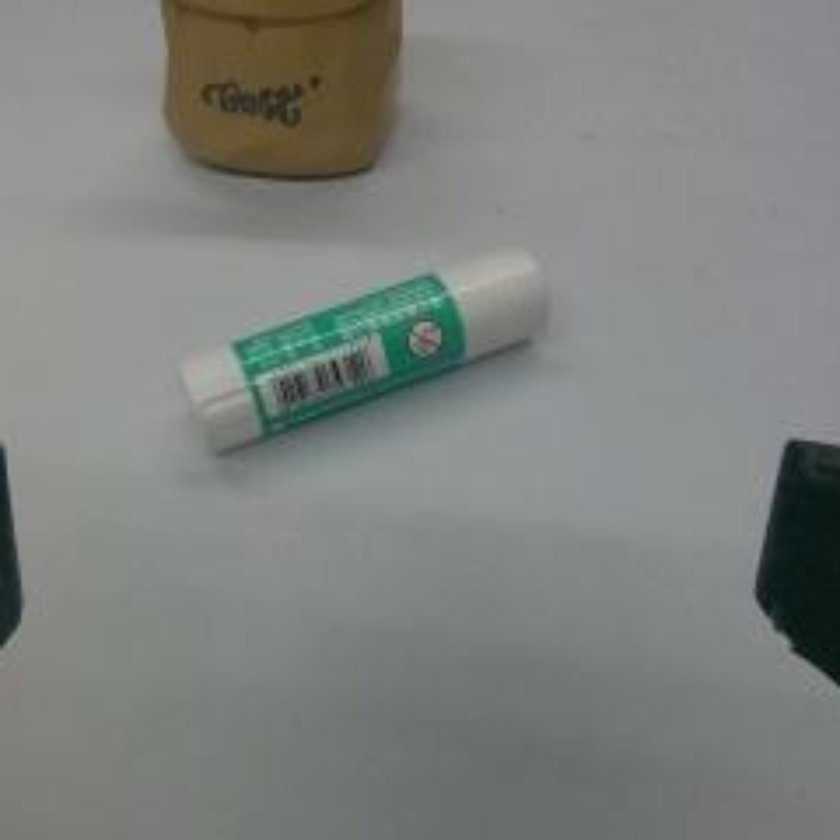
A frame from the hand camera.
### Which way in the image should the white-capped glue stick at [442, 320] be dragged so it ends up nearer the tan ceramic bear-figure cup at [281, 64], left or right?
left

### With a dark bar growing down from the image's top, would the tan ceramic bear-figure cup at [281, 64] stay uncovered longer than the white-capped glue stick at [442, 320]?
no

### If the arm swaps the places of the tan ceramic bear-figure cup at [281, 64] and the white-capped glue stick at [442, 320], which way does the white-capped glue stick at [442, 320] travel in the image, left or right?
left

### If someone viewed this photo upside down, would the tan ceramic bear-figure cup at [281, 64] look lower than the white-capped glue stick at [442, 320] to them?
yes

